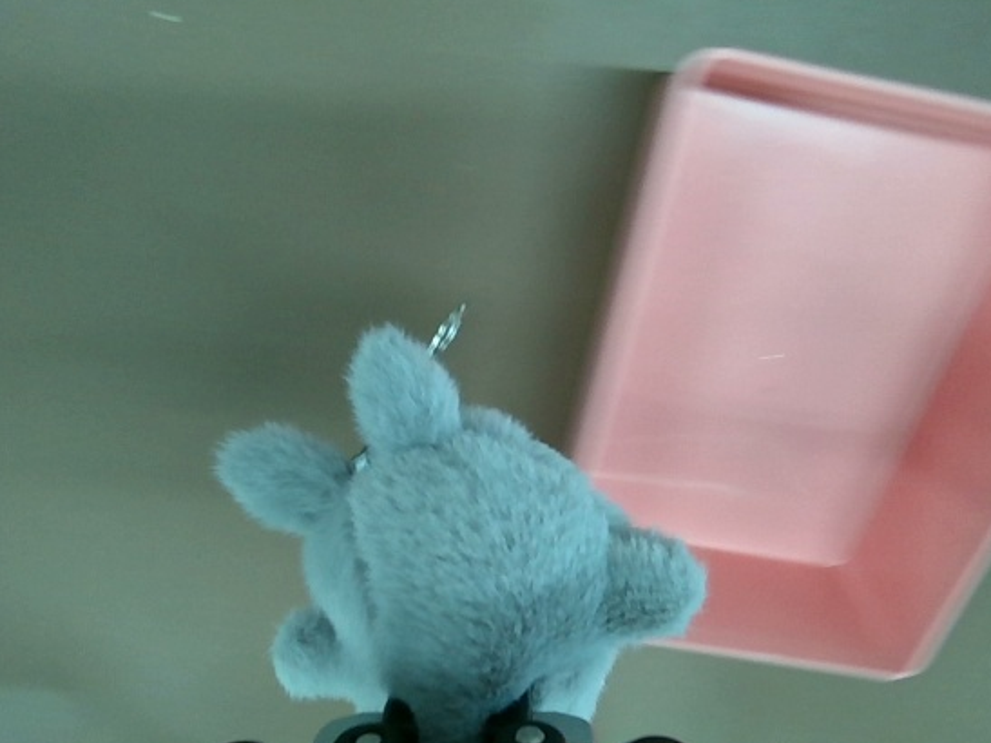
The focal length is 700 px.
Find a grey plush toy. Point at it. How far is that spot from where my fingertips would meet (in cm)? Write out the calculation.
Where the fingertips would meet: pixel (465, 680), depth: about 16.4 cm
Grey plush toy: pixel (464, 568), depth: about 11.6 cm
Forward = object depth - fingertip depth = 11.6 - 16.4 = -4.8 cm
Right of the fingertips: about 0.3 cm
Down from the fingertips: about -3.6 cm
Total distance = sqrt(forward^2 + right^2 + down^2) = sqrt((-4.8)^2 + 0.3^2 + (-3.6)^2) = 6.0 cm
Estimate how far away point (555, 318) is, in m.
0.437
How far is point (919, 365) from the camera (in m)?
0.444
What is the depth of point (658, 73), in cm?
37.1
